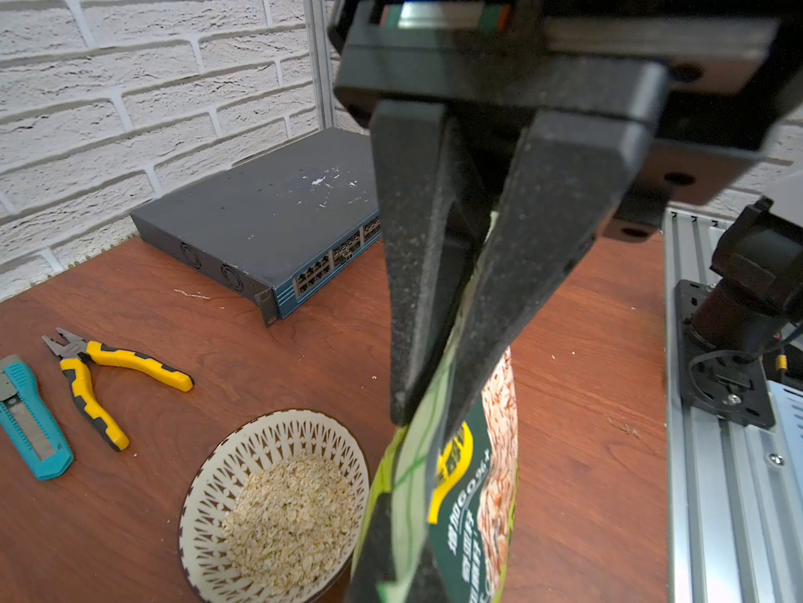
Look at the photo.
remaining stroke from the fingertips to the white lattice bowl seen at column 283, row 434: 13.0 cm
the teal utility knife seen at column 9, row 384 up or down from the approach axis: Down
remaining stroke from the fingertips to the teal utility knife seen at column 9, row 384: 18.9 cm
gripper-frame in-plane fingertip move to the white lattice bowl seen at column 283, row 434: Left: 8.9 cm, down: 10.9 cm
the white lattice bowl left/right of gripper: Left
